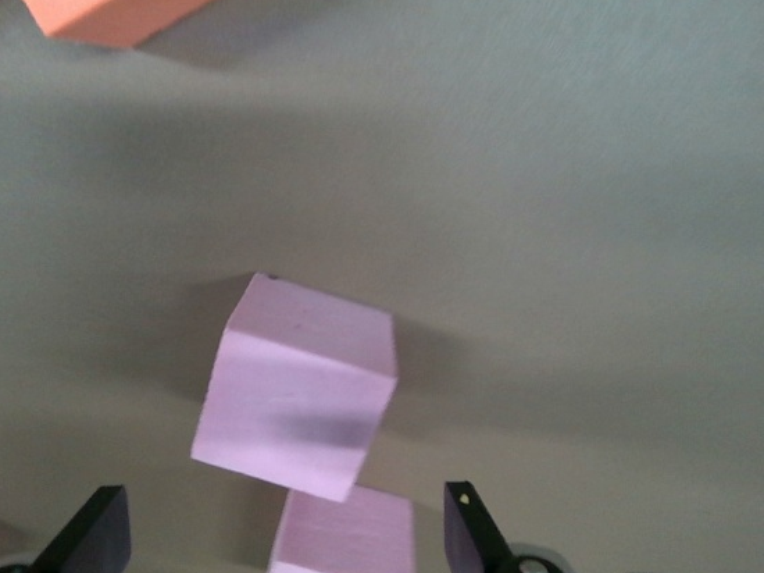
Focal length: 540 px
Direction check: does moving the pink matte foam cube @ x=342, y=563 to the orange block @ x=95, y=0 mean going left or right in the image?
left
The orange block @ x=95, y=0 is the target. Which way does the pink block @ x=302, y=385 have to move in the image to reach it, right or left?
left
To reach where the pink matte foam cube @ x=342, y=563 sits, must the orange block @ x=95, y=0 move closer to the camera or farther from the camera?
farther
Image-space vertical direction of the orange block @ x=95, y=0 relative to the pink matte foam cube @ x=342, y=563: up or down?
up
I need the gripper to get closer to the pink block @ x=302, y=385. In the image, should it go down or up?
up
